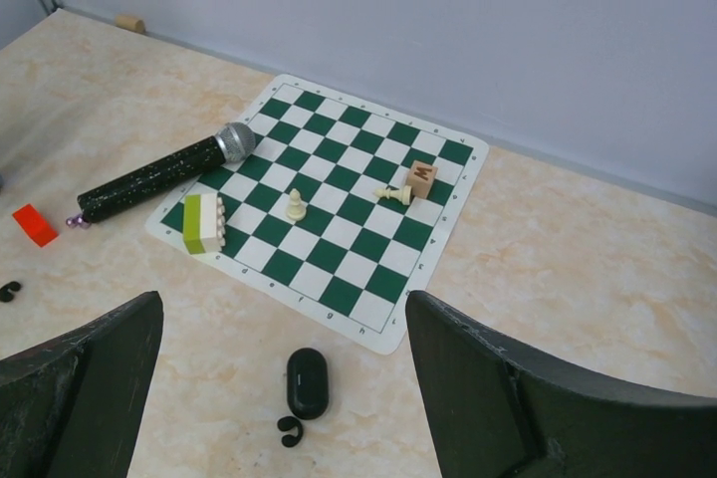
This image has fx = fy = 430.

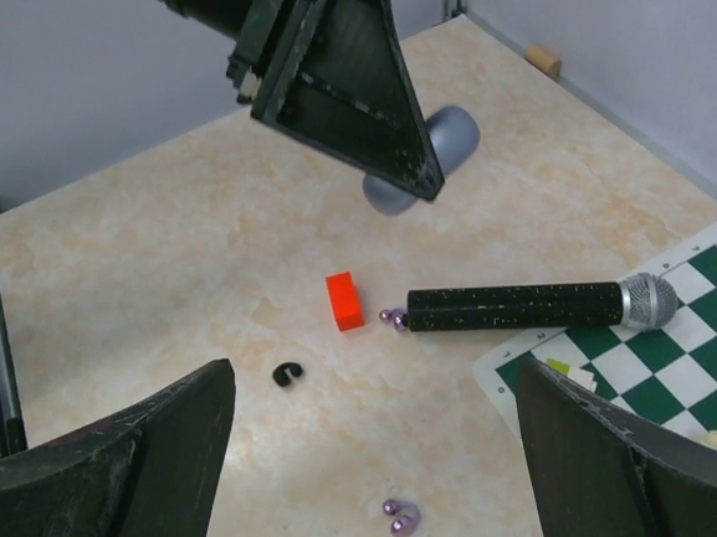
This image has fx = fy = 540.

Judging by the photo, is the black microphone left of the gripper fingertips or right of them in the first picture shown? Left.
